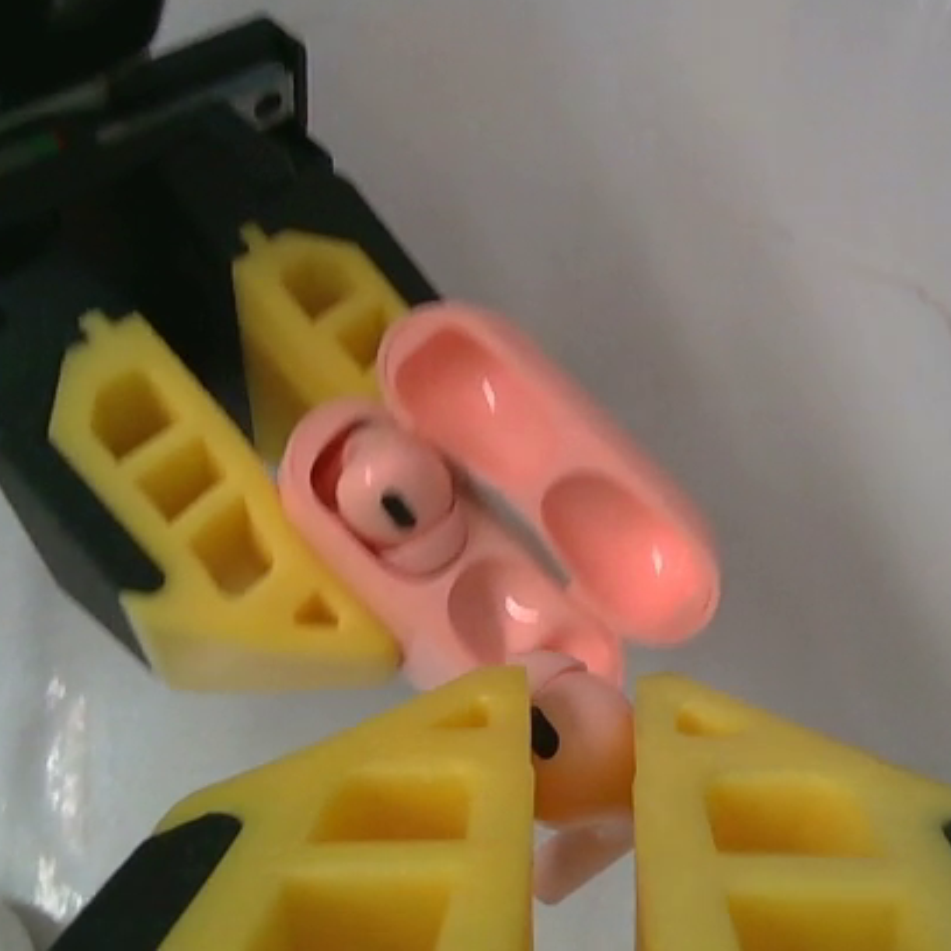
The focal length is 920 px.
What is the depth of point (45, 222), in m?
0.132
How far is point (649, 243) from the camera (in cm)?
31.2
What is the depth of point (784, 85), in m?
0.362
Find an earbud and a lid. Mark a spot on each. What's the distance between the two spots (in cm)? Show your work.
Earbud: at (390, 485), depth ≈ 12.0 cm
Lid: at (465, 378), depth ≈ 12.9 cm
Gap across the image ≈ 1.7 cm
Depth gap = 12.9 - 12.0 = 0.9 cm
Straight-line distance = sqrt(gap across the image^2 + depth gap^2) = sqrt(1.7^2 + 0.9^2) = 1.9 cm
